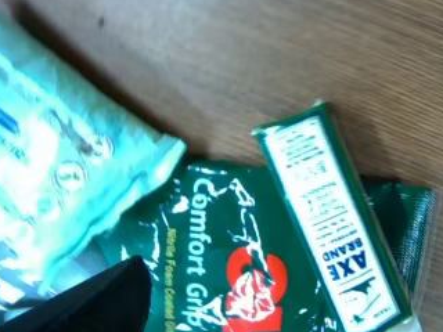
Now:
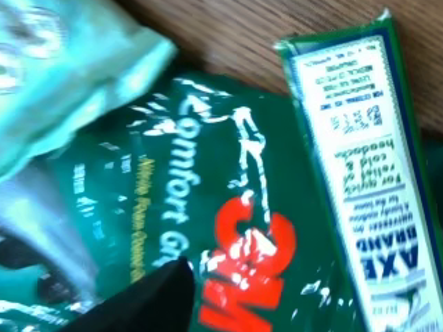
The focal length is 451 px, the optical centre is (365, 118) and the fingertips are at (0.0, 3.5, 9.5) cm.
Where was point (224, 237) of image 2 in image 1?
[234, 280]
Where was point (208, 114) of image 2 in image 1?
[213, 189]
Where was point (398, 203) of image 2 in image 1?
[345, 223]
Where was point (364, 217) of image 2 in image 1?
[324, 236]
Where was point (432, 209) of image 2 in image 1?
[376, 227]
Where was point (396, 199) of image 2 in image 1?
[344, 220]
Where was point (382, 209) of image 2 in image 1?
[335, 229]
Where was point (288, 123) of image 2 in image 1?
[269, 186]
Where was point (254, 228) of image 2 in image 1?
[253, 269]
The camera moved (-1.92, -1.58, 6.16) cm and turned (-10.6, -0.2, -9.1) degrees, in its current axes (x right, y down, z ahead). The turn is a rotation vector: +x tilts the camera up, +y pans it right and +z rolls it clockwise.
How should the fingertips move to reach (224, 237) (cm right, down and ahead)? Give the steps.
Same point in image 1: (234, 280)
Lens distortion: small
With the camera's turn undone = (234, 280) rotated by (10.6, 0.2, 9.1) degrees = (225, 170)
Shift in y = 170 - 237 = -67 px
Pixels from centre = 170 - 118 = 52 px
Depth = (focal length * move down - pixels from centre * move ahead) / shift = (451 * (-1.58) - 52 * 6.16) / (-67) = (-712.58 - 320.32) / (-67) = -1032.9 / (-67) = 15.4 cm
Right of the camera = (x - centre x) * depth / focal length = (224 - 365) * 15.4 / 451 = -4.8 cm
Down from the camera = (y - centre y) * depth / focal length = (237 - 118) * 15.4 / 451 = 4.1 cm
Offset = (right, down, depth) - fingertips = (-4.8, 4.1, 15.4) - (0.0, 3.5, 9.5) = (-4.8, 0.6, 5.9) cm
Between the fingers? no
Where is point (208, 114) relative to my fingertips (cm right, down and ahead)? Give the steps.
Same point in image 1: (213, 189)
Lens distortion: small
With the camera's turn undone = (213, 189) rotated by (10.6, 0.2, 9.1) degrees = (213, 81)
Shift in y = 81 - 114 = -33 px
Pixels from centre = 81 - 118 = -37 px
Depth = (focal length * move down - pixels from centre * move ahead) / shift = (451 * (-1.58) - (-37) * 6.16) / (-33) = (-712.58 - (-227.92)) / (-33) = -484.66 / (-33) = 14.7 cm
Right of the camera = (x - centre x) * depth / focal length = (208 - 365) * 14.7 / 451 = -5.1 cm
Down from the camera = (y - centre y) * depth / focal length = (114 - 118) * 14.7 / 451 = -0.1 cm
Offset = (right, down, depth) - fingertips = (-5.1, -0.1, 14.7) - (0.0, 3.5, 9.5) = (-5.1, -3.6, 5.2) cm
Between the fingers? no
